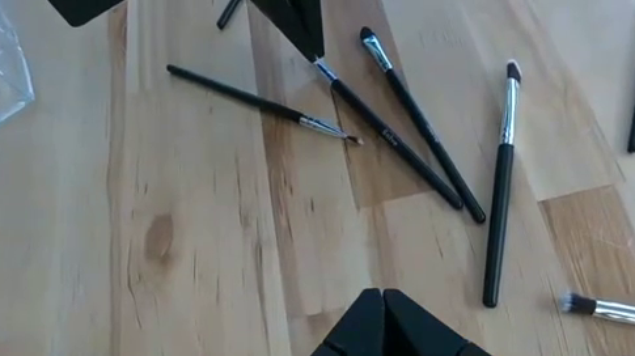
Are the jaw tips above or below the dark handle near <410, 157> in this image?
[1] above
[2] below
2
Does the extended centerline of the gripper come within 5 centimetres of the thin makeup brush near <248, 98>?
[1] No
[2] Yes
1
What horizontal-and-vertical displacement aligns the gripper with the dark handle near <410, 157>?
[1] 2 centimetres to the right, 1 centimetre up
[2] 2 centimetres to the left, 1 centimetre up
1
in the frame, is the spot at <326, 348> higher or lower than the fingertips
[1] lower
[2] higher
1
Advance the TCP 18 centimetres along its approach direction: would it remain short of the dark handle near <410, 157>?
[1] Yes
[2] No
2
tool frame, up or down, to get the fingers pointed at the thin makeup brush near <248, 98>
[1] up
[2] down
1
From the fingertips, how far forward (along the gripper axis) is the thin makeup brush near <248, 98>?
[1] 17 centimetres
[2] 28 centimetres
1
